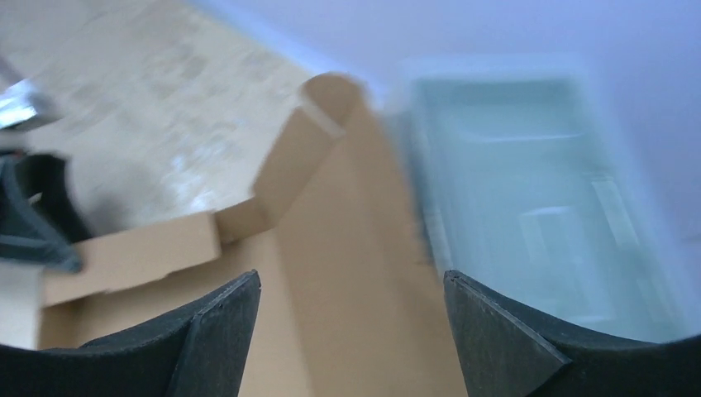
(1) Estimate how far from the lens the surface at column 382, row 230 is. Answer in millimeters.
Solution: 271
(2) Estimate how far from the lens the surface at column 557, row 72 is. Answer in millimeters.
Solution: 333
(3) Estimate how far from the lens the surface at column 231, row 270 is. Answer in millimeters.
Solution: 441
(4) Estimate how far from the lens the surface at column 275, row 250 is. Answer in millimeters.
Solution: 456
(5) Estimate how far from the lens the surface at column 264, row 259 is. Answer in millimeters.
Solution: 450
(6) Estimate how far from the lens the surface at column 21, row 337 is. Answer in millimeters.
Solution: 394
